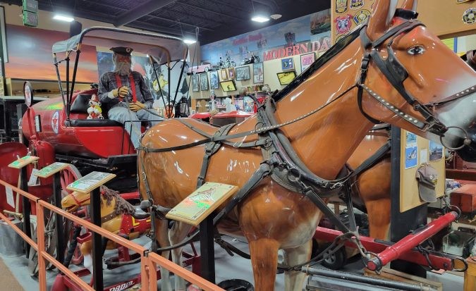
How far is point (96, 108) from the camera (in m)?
4.145
